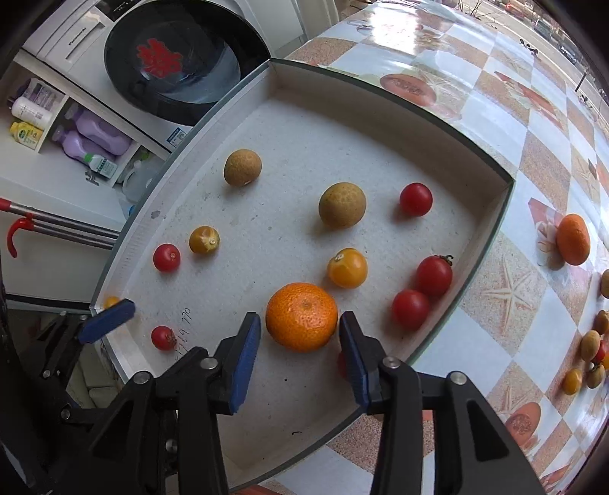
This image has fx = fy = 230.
Is the orange at [301, 312] the wrong answer to 'which is more to the left in this image, the orange at [301, 312] or the red cherry tomato at [415, 198]?'
(A) no
(B) yes
=> (A) no
What sign is the red cherry tomato at [415, 198]'s horizontal offset from centre if rightward counts as positive, positive or negative?
(A) positive
(B) negative
=> (A) positive
Suppose the small yellow fruit at [204, 241] was accidentally set down in the orange at [301, 312]'s spot. To return it, should it go left or right in this view?
(A) left
(B) right
=> (A) left
If I flick the small yellow fruit at [204, 241] sideways toward whichever left-or-right border of the image is closest, does it go right or left?
(A) left
(B) right
=> (A) left
